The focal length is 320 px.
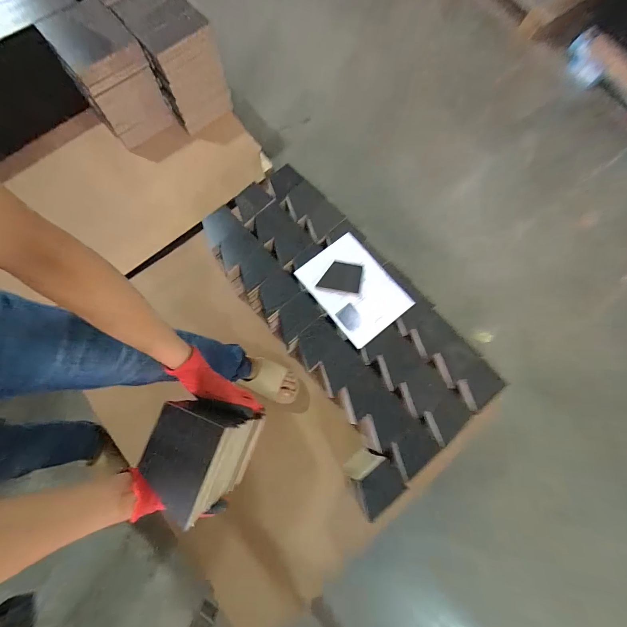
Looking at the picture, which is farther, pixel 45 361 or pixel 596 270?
pixel 596 270

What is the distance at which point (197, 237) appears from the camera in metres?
1.102

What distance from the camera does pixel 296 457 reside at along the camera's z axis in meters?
1.089

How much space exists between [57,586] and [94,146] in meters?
1.525

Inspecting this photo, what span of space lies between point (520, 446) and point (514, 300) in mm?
559

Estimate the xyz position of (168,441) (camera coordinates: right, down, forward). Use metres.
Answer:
(-0.191, 0.169, 0.420)

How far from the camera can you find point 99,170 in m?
1.273

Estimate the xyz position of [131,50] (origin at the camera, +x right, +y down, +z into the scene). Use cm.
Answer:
(-64.7, -93.3, 113.1)

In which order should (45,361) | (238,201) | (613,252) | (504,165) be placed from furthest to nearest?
(504,165)
(613,252)
(238,201)
(45,361)

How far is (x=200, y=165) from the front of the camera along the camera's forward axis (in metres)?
1.362

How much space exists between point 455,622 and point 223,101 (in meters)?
2.060

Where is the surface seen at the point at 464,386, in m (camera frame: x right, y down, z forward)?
(0.406, 0.196, 0.856)

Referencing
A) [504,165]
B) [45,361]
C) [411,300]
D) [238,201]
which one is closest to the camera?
[45,361]

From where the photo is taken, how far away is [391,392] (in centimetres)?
87.7

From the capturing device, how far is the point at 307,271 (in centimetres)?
95.6

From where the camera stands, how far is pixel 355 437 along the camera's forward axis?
1.070 meters

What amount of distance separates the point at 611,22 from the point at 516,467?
1.659 meters

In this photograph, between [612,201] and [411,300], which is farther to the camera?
[612,201]

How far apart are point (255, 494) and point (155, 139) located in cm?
142.6

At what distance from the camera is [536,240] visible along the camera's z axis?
1.335m

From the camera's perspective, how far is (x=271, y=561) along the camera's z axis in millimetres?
943

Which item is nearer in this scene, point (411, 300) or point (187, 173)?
point (411, 300)

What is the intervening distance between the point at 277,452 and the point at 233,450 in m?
0.661
